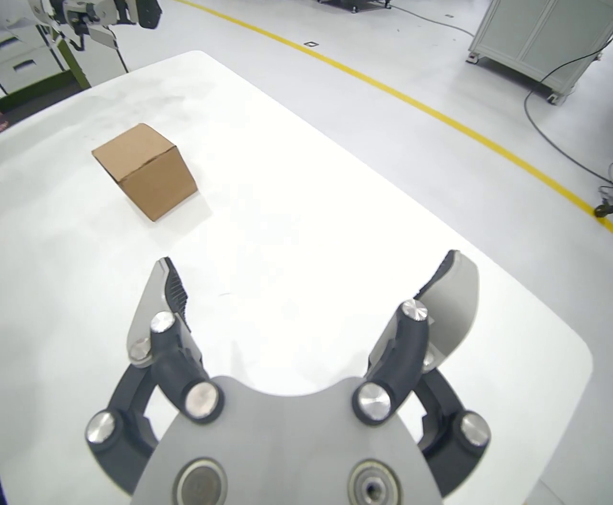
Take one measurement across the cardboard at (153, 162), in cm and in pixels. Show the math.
Real span ≈ 8.2 cm
Opposite edges: (122, 189), (175, 145)
Apparent span = √((175 − 122)² + (189 − 145)²) = 69 px
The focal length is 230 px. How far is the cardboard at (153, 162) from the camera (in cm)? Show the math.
Distance from the camera = focal length × real span ÷ apparent span = 230 × 8.2 ÷ 69 = 27.3 cm
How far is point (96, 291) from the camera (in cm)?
27.1
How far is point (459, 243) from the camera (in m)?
0.311
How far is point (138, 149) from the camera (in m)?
0.274
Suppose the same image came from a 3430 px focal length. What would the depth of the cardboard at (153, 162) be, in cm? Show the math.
Distance from the camera = focal length × real span ÷ apparent span = 3430 × 8.2 ÷ 69 = 407.6 cm
